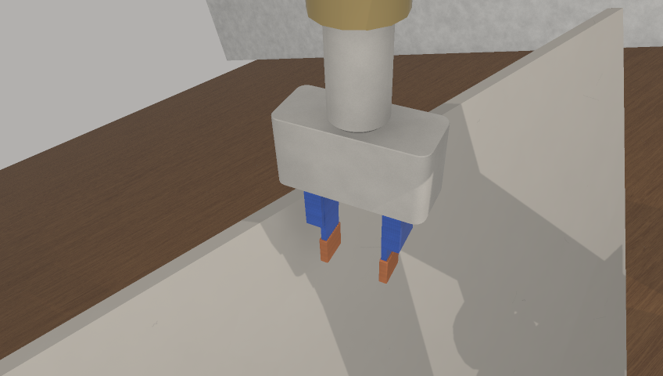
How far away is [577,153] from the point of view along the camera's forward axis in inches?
28.48

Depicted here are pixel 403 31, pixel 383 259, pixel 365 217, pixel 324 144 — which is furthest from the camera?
pixel 403 31

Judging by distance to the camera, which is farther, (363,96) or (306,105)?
(306,105)

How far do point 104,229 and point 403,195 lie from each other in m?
2.427

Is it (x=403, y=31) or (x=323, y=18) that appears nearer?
(x=323, y=18)

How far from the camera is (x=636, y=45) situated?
9.176 ft

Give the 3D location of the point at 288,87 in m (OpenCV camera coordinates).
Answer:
(-0.302, -0.699, 3.795)

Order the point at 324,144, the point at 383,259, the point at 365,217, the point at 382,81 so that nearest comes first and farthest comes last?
the point at 382,81 < the point at 324,144 < the point at 383,259 < the point at 365,217

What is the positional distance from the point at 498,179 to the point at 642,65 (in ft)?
7.869

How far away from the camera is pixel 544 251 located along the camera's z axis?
0.733 m

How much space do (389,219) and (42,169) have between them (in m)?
3.738

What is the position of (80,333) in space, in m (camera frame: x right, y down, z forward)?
(-0.177, 0.102, 0.385)

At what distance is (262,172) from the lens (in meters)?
2.626

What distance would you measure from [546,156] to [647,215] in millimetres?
1165

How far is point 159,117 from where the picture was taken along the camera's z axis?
3956 mm

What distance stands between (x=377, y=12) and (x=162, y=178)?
2.767 meters

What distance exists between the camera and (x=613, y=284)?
88.4 centimetres

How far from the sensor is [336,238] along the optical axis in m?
0.468

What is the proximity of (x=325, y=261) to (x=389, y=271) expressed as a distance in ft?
0.186

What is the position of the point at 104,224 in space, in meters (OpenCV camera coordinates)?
(-1.071, 0.171, 2.572)

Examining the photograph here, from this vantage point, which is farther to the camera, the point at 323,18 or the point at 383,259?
the point at 383,259

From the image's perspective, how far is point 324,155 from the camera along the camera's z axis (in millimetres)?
371

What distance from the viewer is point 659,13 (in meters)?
2.658
